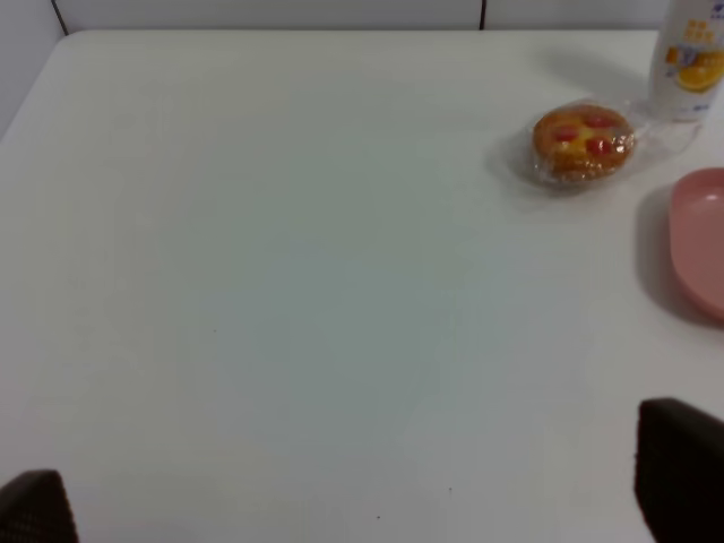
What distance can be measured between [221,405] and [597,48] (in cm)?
46.7

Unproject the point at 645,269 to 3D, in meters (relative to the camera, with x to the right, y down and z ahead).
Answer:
(0.189, 0.002, 0.459)

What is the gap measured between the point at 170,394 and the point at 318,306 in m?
0.105

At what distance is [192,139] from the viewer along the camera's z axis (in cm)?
55.7

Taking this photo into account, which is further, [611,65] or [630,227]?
[611,65]

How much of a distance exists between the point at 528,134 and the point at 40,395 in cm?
39.8

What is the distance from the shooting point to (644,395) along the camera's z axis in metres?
0.399

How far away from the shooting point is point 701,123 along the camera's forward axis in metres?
0.551

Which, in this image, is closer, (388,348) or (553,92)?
(388,348)

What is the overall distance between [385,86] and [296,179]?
0.447 ft

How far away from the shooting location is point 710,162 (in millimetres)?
527

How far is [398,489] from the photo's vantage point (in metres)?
0.365

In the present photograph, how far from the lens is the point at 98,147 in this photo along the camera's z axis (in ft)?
1.815

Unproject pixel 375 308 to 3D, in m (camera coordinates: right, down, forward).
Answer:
(0.009, 0.027, 0.443)

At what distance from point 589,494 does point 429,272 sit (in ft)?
0.556

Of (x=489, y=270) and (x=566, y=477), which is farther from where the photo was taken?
(x=489, y=270)

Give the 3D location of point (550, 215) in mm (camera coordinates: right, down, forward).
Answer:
(136, -37, 494)

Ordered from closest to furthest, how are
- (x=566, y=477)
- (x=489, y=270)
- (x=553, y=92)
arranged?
(x=566, y=477) → (x=489, y=270) → (x=553, y=92)

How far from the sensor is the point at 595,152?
0.493 meters

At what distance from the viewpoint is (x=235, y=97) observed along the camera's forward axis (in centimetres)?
59.3

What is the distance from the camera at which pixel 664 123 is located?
55.4 centimetres

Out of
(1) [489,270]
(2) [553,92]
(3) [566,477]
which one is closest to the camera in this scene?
(3) [566,477]

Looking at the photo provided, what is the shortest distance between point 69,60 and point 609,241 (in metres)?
0.496
